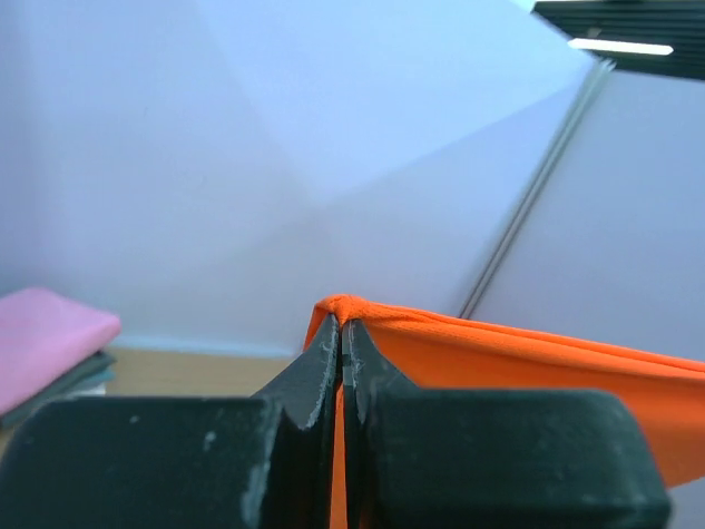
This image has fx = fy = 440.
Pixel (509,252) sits 120.3 cm from the camera.
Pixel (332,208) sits 97.4 cm from the camera.
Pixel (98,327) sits 71.7 cm from the camera.
